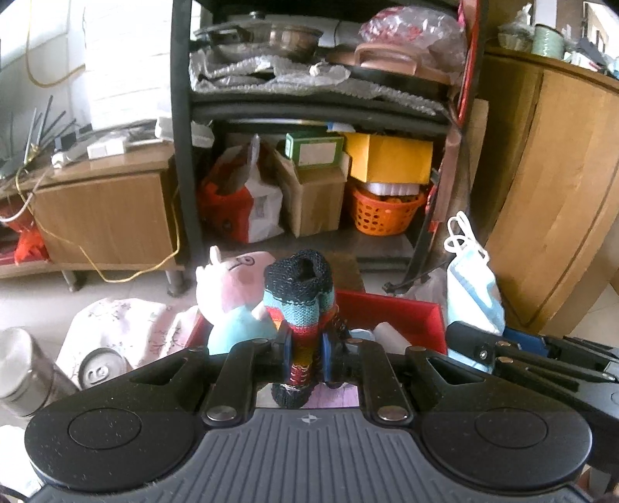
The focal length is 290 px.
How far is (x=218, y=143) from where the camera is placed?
73.6 centimetres

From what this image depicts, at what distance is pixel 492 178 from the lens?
703mm

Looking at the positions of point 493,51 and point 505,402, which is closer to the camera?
point 505,402

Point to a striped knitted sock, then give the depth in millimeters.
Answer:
[298, 298], 118 millimeters

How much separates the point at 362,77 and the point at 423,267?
1.689ft

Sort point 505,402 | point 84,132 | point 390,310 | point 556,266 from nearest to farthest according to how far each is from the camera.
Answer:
point 505,402 → point 390,310 → point 556,266 → point 84,132

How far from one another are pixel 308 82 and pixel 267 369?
46.9 cm

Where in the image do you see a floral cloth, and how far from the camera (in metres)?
(116, 329), 0.338 metres

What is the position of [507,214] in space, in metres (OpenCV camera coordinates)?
(0.547, -0.128, 0.651)

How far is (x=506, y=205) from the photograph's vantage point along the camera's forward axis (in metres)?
0.651

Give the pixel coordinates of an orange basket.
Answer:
(387,211)

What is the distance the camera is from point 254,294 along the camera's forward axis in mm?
283

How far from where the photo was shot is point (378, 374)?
0.076 meters

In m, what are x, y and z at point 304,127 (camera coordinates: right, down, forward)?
(-0.014, -0.411, 0.824)

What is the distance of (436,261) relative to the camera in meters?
0.739

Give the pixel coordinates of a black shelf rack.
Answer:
[182, 155]

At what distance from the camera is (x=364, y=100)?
0.466m

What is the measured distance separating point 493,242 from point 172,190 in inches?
33.59

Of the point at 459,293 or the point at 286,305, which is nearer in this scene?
the point at 286,305

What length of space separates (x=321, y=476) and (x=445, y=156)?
2.017 ft

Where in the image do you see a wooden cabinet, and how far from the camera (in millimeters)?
[549, 194], 492 millimeters

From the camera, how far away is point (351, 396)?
0.239 meters

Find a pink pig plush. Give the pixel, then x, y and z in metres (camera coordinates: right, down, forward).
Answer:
(232, 294), at (-0.075, 0.033, 0.278)
